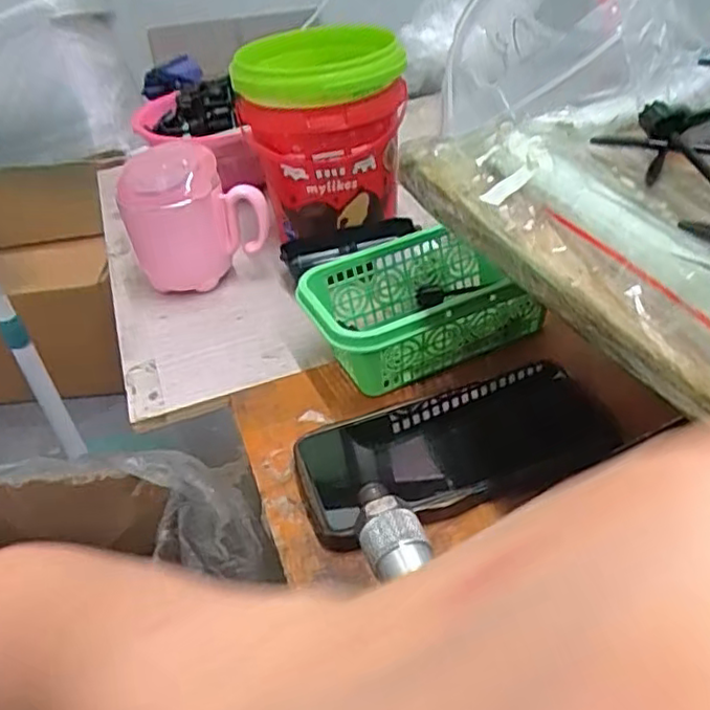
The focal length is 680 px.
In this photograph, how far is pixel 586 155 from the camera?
0.311 meters

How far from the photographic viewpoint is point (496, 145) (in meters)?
0.329

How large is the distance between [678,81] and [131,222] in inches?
15.12

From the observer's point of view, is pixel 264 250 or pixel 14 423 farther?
pixel 14 423

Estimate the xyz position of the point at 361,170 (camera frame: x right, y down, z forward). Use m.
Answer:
(0.005, -0.145, 0.532)

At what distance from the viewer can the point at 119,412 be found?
1.545 meters

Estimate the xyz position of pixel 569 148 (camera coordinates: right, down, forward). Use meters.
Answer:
(0.100, -0.096, 0.316)

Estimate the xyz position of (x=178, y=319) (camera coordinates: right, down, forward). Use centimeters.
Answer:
(-13.8, -2.8, 53.3)

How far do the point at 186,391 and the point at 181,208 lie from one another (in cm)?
13.9

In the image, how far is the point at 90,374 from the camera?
5.259 feet

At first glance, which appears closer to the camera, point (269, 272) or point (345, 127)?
point (345, 127)

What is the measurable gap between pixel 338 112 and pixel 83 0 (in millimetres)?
1369

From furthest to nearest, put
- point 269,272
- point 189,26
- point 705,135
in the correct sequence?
point 189,26
point 269,272
point 705,135

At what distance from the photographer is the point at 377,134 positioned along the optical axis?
20.36 inches

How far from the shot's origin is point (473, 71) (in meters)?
0.536

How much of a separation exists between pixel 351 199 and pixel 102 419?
115.7 centimetres

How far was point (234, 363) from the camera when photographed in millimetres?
473

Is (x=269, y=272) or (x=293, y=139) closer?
(x=293, y=139)

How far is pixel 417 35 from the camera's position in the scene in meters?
0.843

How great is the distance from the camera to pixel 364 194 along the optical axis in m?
0.545

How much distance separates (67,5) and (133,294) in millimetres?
1249

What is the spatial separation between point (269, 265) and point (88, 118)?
116.4 cm

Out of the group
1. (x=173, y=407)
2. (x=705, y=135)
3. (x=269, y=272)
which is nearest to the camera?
(x=705, y=135)
